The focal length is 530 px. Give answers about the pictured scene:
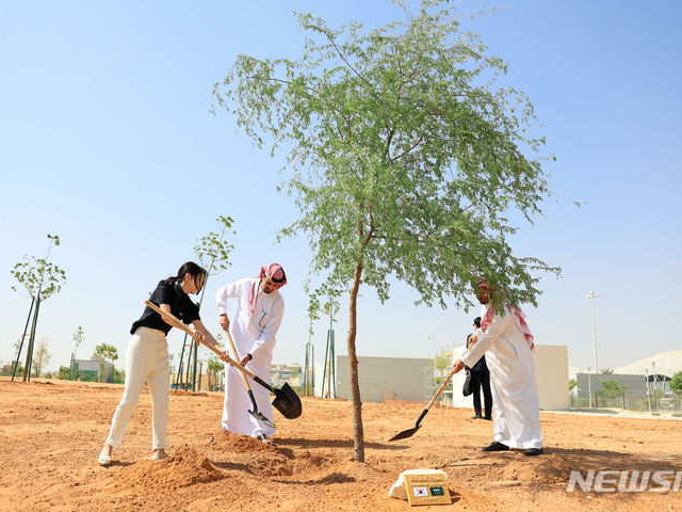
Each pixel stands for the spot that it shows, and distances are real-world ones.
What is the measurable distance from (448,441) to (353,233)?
3.74m

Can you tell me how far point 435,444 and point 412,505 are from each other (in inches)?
129

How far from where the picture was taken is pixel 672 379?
4772 centimetres

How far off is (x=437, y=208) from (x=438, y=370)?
1707 inches

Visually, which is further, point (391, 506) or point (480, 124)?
point (480, 124)

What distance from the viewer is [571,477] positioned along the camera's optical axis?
455 cm

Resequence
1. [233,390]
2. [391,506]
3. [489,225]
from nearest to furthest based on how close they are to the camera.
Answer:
[391,506] → [489,225] → [233,390]

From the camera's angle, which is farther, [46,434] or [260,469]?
[46,434]

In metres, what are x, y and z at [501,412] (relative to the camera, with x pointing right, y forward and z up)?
(1.74, 5.77, -1.69)

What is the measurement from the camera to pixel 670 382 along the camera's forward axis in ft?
161

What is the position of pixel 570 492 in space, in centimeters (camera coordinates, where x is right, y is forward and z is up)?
(182, 422, -187)

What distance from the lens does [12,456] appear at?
5.39 m

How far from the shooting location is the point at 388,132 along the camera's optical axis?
553 cm

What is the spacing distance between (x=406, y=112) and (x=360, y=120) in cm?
49

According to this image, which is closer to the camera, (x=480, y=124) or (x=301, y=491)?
(x=301, y=491)

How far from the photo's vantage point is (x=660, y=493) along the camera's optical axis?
4.19 meters

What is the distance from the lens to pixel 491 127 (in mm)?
5290

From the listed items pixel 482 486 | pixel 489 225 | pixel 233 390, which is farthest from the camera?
pixel 233 390

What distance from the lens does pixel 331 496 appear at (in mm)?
4095

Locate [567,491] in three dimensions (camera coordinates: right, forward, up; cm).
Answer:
(181, 424, -187)

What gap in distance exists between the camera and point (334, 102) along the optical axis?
214 inches

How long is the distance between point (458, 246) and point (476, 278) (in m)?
0.35

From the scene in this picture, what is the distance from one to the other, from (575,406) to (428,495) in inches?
880
